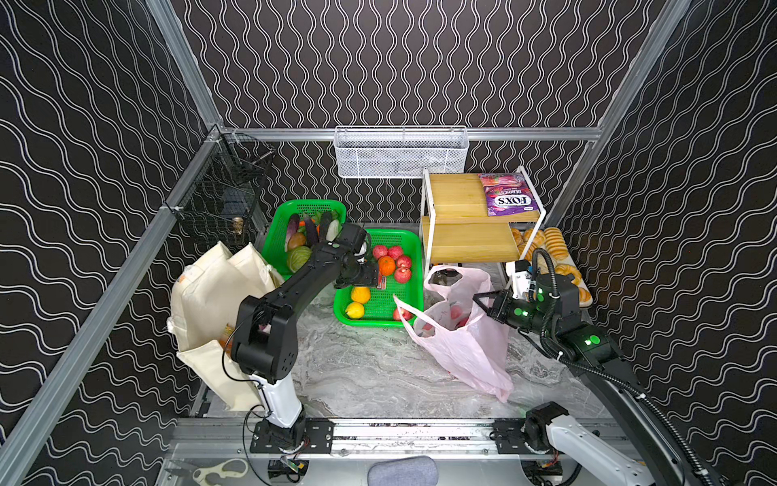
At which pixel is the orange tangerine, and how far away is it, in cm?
(387, 264), 103.0 cm
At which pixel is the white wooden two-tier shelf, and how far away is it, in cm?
(466, 219), 79.0 cm
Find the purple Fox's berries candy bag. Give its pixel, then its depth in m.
(506, 194), 0.798 m
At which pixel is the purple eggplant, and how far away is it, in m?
(293, 225), 1.173 m
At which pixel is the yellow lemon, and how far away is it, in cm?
(355, 310), 92.9 cm
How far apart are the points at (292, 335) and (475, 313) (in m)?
0.418
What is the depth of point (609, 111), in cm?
89.6
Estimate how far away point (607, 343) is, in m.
0.499
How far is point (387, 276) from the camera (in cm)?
104.6
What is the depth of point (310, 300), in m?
0.575
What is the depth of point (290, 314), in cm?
48.3
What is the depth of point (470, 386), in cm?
80.0
